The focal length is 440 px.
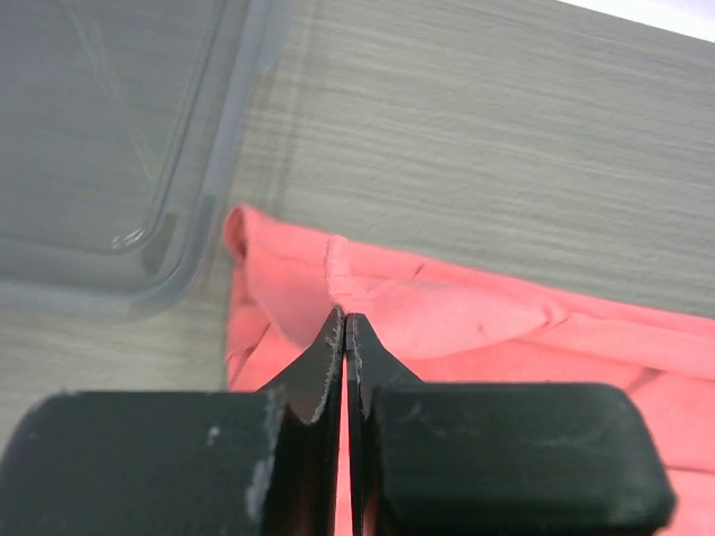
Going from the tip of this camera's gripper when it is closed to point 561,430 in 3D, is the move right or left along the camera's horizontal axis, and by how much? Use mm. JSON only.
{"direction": "right", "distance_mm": 19}

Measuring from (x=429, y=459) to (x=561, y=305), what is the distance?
35.0 centimetres

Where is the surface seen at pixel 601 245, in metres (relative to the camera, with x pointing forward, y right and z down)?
(0.382, 0.213, -0.022)

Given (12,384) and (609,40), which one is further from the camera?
(609,40)

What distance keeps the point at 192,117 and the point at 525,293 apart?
0.30 m

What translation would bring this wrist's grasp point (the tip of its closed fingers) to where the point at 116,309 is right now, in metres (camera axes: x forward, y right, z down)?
(0.063, -0.115, 0.001)

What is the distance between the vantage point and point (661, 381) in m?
0.35

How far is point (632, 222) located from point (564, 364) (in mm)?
159

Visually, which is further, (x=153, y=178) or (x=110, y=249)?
(x=153, y=178)

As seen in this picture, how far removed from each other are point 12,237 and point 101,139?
0.09m

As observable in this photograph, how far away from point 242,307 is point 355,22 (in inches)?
11.54

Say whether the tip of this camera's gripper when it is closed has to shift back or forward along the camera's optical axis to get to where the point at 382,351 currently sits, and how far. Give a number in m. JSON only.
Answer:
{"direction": "back", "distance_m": 0.041}

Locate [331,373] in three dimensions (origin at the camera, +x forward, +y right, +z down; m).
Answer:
(0.093, -0.006, 0.022)

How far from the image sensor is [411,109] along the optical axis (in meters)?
0.39

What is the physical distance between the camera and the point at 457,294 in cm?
31.0

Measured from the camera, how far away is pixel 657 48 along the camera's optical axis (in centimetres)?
48.0

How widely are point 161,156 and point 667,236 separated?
443 millimetres

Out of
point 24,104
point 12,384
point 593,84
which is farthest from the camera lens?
point 593,84

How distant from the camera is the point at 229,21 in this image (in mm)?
387

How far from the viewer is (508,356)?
0.33 metres

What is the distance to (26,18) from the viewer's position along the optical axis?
0.35m

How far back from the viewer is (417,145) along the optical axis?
38.0cm

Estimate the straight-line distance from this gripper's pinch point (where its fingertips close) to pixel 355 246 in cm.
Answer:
19.0

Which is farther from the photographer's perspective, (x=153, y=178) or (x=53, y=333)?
(x=153, y=178)

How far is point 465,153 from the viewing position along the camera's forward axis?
38.7 cm

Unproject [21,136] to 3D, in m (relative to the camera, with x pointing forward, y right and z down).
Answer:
(0.320, -0.248, -0.099)

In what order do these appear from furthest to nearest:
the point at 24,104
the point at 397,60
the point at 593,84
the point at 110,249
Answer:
the point at 593,84
the point at 397,60
the point at 24,104
the point at 110,249
